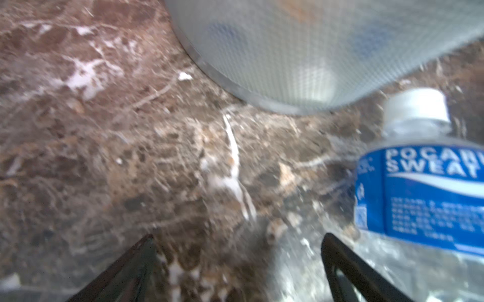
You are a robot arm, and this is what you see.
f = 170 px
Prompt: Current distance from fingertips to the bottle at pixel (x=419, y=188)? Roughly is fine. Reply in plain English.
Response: Distance is 98 millimetres.

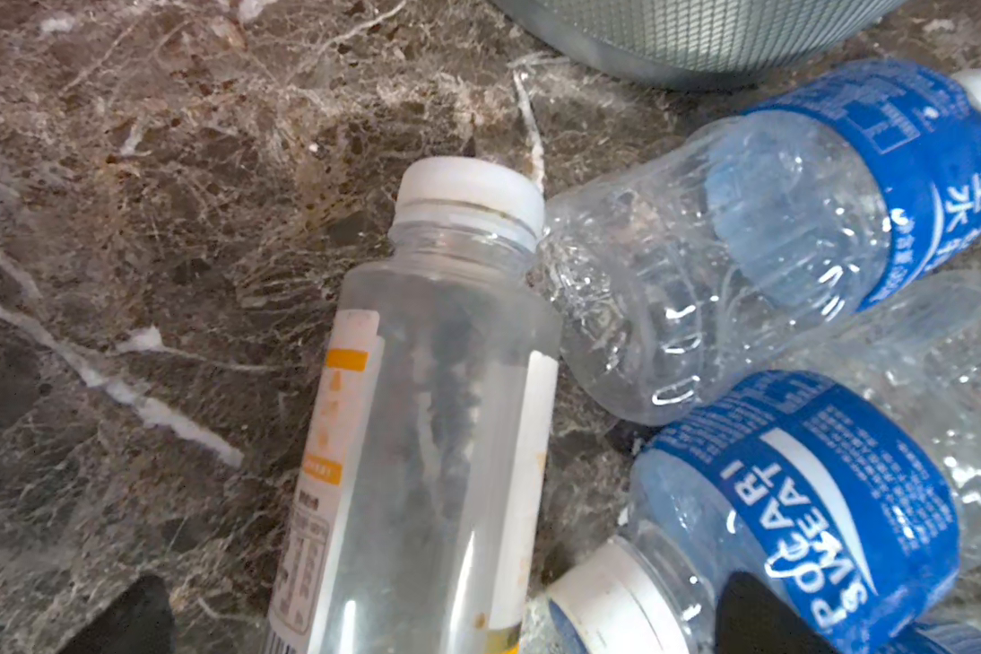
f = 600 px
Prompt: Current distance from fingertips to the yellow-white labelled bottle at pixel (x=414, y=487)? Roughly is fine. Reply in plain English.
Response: Distance is 33 millimetres.

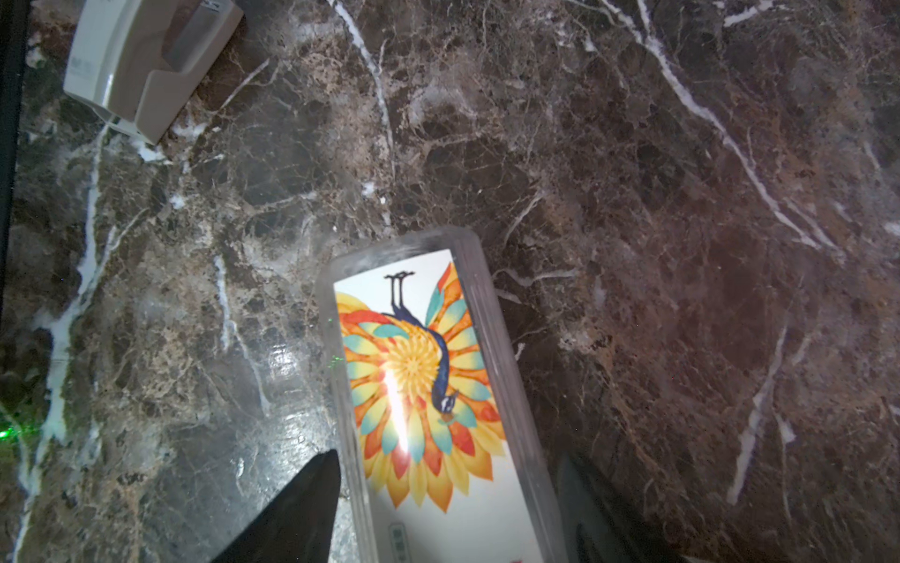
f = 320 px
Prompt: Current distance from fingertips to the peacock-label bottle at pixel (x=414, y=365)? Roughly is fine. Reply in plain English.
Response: Distance is 31 millimetres.

